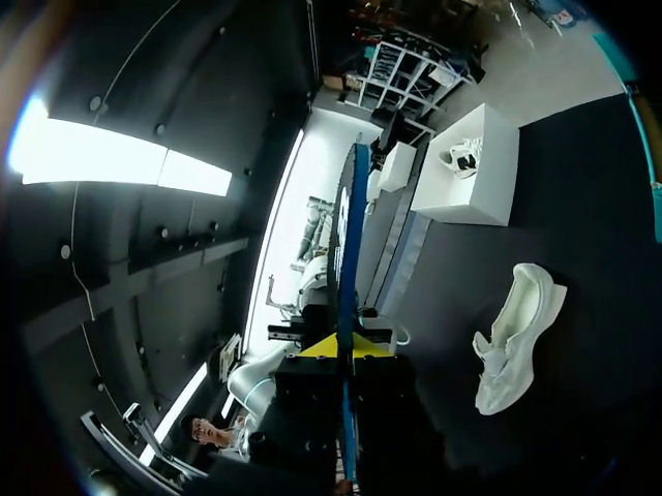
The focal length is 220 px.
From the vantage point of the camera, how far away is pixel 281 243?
4.765 metres

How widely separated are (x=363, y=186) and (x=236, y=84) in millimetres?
3868

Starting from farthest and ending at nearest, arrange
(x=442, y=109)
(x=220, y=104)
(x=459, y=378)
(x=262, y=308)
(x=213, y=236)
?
(x=262, y=308) > (x=213, y=236) > (x=442, y=109) > (x=220, y=104) > (x=459, y=378)

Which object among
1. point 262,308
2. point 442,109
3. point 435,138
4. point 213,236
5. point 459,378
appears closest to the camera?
point 459,378

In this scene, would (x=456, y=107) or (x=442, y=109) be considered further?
(x=442, y=109)

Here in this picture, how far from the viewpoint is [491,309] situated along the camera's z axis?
0.415m

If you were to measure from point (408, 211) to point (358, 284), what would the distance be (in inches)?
37.66

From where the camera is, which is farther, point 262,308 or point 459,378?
point 262,308

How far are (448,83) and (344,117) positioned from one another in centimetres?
260.0

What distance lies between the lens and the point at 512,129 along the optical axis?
15.28 inches

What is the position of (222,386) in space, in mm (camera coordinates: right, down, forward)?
(-2914, 3129, 3799)

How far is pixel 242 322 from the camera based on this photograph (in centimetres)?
502.5

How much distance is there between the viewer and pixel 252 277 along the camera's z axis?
4844 mm

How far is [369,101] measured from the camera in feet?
13.139

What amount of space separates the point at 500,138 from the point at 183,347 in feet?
16.405

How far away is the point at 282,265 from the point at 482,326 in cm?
474.1

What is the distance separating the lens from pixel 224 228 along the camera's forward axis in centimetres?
406.5

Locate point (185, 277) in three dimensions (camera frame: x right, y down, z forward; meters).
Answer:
(-2.814, 0.405, 3.027)

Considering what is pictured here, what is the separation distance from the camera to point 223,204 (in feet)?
12.200

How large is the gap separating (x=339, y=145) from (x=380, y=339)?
15.885 ft

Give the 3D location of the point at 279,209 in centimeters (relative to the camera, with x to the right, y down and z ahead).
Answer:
(-150.7, -101.8, 467.3)

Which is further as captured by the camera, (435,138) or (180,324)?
(180,324)

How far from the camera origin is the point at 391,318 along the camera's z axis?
1.006 metres
